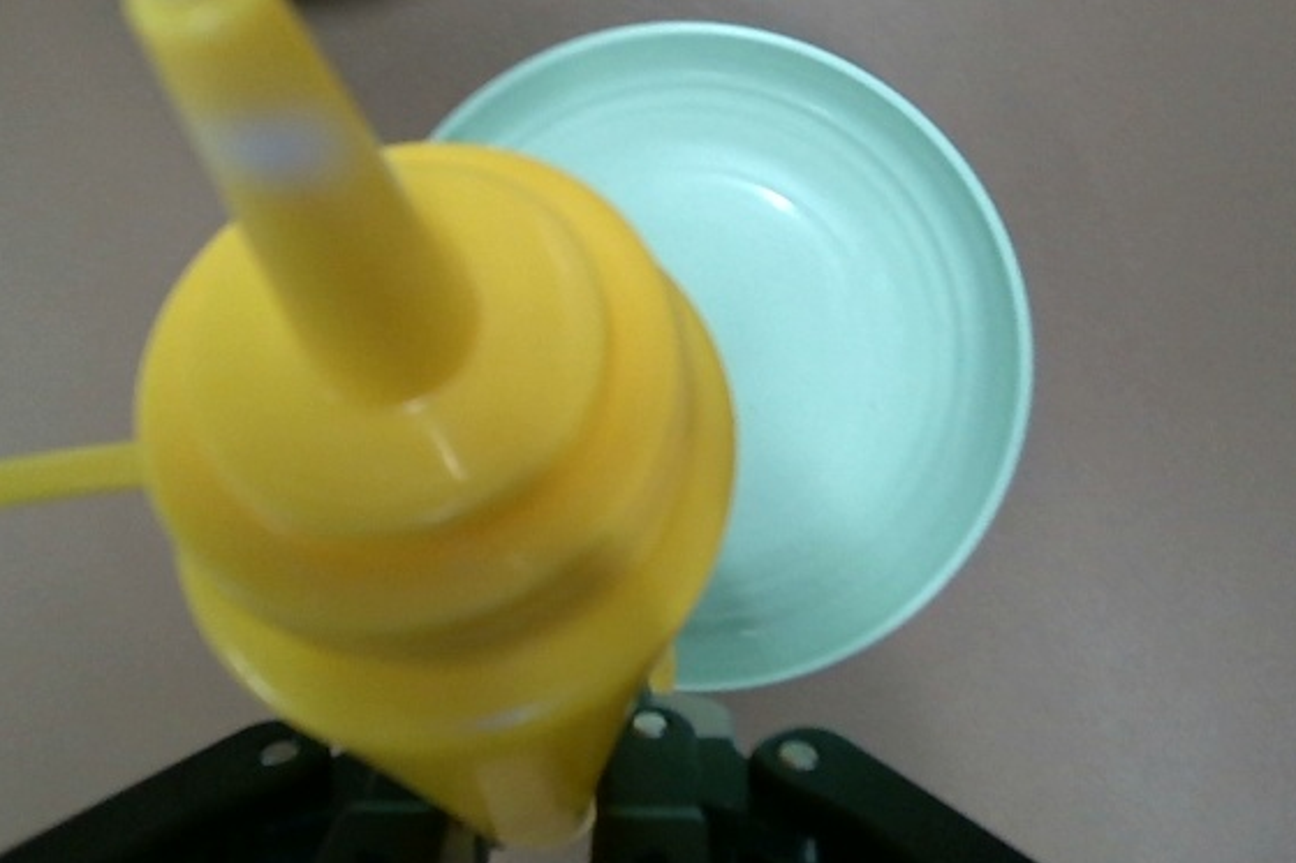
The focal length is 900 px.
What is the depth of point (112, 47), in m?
0.29
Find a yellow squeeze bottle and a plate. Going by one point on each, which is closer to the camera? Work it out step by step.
Yellow squeeze bottle: at (436, 422), depth ≈ 6.7 cm
Plate: at (834, 239), depth ≈ 27.0 cm
Compare the depths: 6.7 < 27.0
Closer: yellow squeeze bottle
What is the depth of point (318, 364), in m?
0.07
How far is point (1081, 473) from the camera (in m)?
0.28
